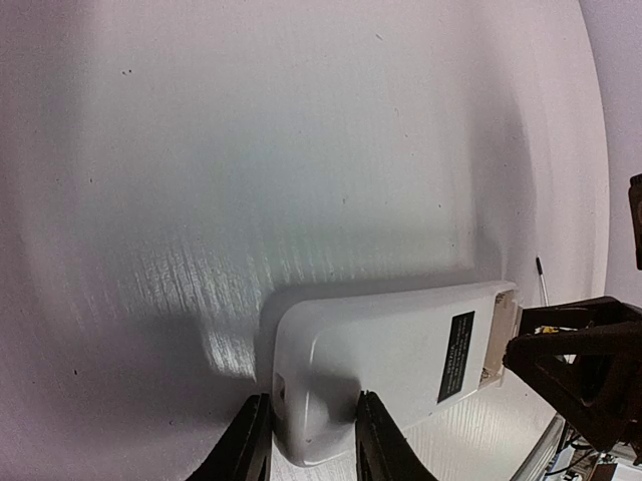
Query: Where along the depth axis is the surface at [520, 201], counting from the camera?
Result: About 0.185 m.
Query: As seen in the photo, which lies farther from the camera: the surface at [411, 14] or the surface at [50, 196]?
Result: The surface at [411, 14].
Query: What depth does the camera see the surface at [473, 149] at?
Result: About 0.150 m.
